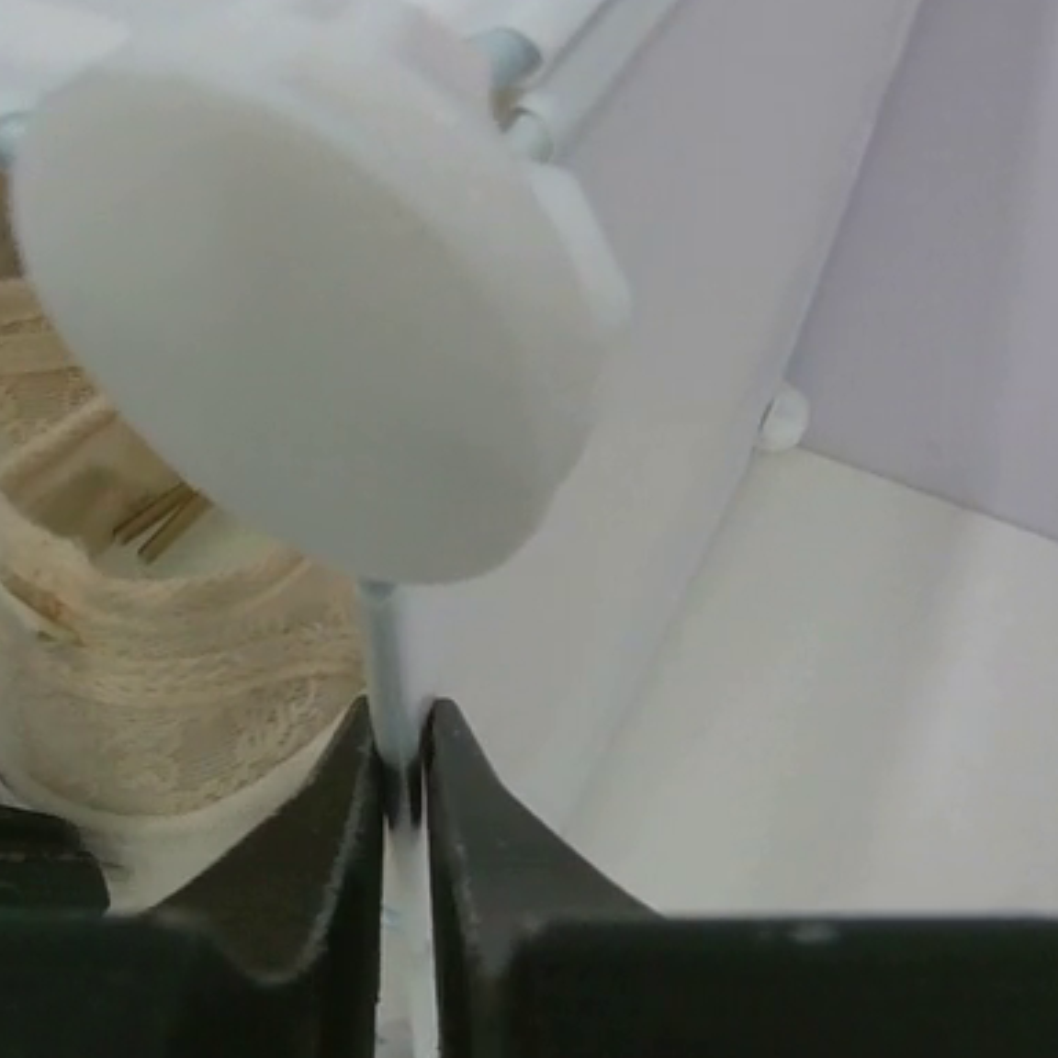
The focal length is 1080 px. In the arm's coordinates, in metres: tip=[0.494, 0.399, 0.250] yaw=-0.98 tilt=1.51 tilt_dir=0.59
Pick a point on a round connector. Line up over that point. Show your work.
Round connector: pixel (312, 304)
Spot straight below the gripper: (402, 728)
Error right in the picture ≈ -0.004 m
Error up in the picture ≈ -0.015 m (measured parallel to the ground, though from here the point appears above the landing spot)
Picture right, in the arm's axes = (cos(yaw), sin(yaw)) = (cos(-0.98), sin(-0.98)) = (0.557, -0.830)
Picture up, in the arm's axes = (-sin(yaw), cos(yaw)) = (0.830, 0.557)
Move = error right × picture right + error up × picture up = -0.004 × (0.557, -0.830) + (-0.015) × (0.830, 0.557) = (-0.015, -0.005) m
Goal = tip + move = (0.494, 0.399) + (-0.015, -0.005) = (0.479, 0.394) m
Distance to move = √((-0.015)² + (-0.005)²) = 0.016 m
Lined up before the move (within 0.02 m)? 0.016 < 0.02, so yes
